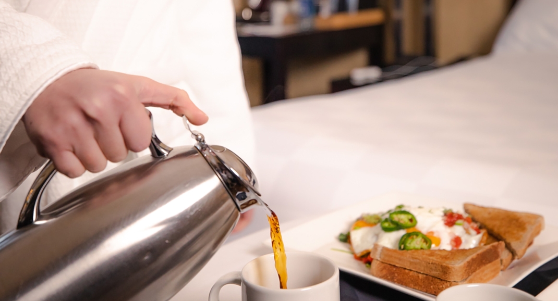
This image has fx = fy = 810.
Query: Whats the length of the jalapeño slice at pixel x=414, y=241
I need it in cm. No need to be exact. Answer in JSON.
Result: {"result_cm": 3}
Query: Which of these is closer to the viewer: the coffee pot handle at pixel x=50, y=171 or the jalapeño slice at pixel x=414, y=241? Answer in JSON.
Result: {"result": "coffee pot handle"}
